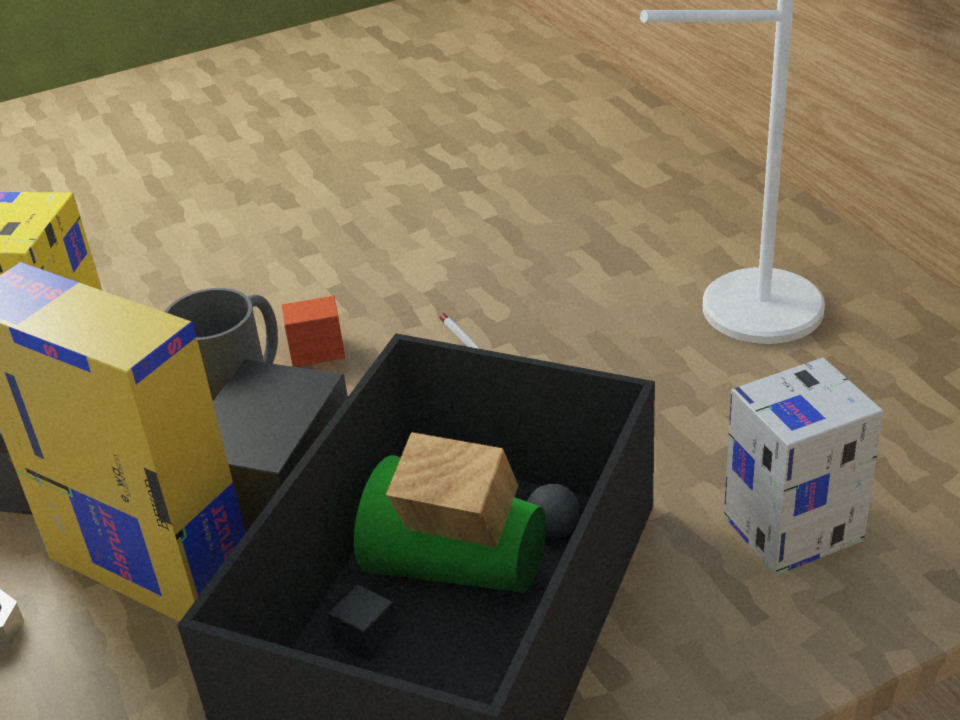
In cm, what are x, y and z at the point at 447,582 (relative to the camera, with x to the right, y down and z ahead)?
(-2.2, 15.3, 89.2)

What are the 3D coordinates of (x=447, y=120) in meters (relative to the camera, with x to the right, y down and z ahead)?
(-0.038, -0.279, 1.507)

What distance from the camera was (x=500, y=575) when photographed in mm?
862

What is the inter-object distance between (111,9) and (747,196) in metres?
0.852

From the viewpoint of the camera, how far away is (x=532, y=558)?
88.8 centimetres

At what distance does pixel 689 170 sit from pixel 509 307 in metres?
0.306

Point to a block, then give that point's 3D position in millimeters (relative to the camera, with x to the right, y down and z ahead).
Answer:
(453, 489), at (-17, 83, 825)

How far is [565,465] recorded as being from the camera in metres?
0.972

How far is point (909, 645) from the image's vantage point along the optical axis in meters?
0.851

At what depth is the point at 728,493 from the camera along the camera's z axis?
36.92 inches

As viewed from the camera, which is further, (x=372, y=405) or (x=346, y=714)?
(x=372, y=405)

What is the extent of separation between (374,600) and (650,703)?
0.636 ft

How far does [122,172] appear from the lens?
1.461 meters

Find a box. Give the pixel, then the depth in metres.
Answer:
(800,464), 0.850 metres

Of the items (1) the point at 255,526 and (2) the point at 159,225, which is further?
(2) the point at 159,225

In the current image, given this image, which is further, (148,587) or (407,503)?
(148,587)

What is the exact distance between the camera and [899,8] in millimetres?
1116

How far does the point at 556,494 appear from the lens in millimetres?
928

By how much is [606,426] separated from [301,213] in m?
0.547
